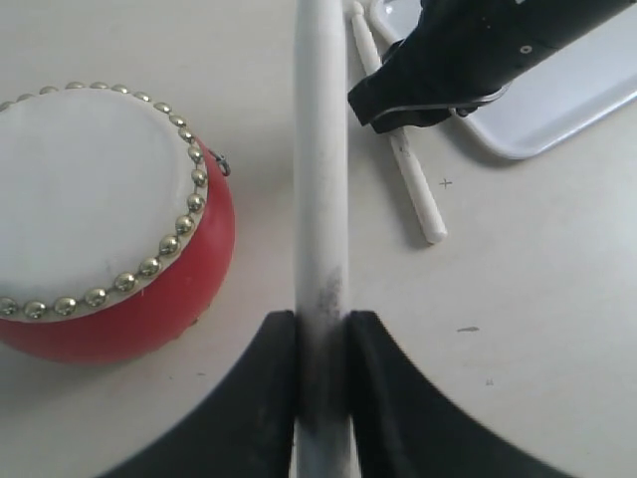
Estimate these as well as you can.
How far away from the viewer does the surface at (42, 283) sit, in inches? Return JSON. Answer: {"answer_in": 7.9}
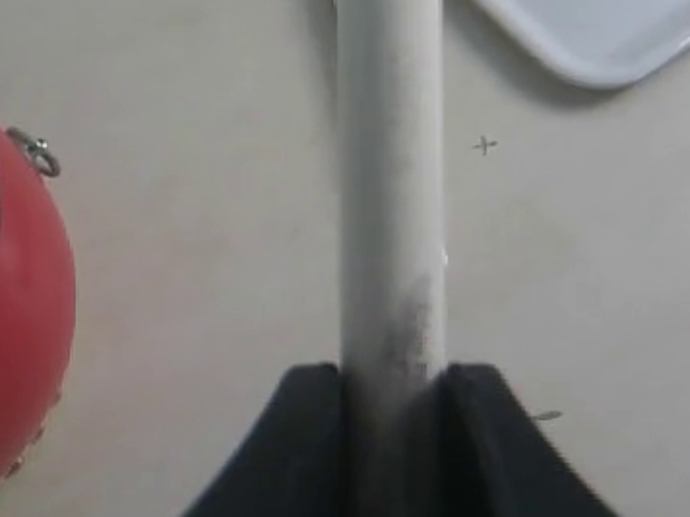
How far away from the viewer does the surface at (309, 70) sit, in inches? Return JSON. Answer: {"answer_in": 14.9}
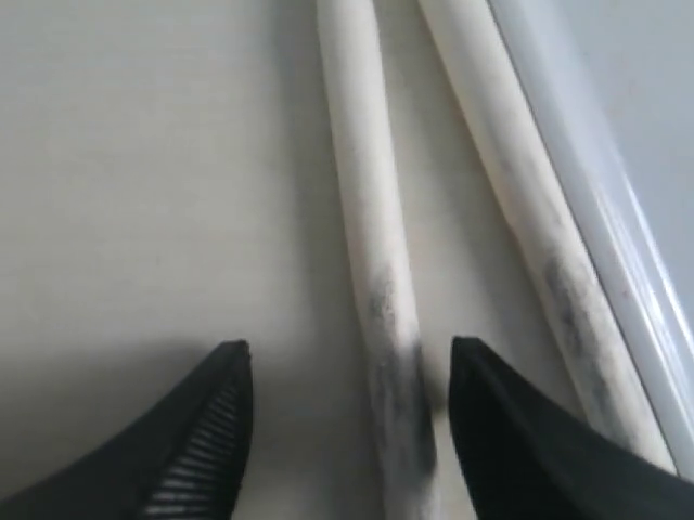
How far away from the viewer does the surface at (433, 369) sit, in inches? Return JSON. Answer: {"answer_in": 5.0}
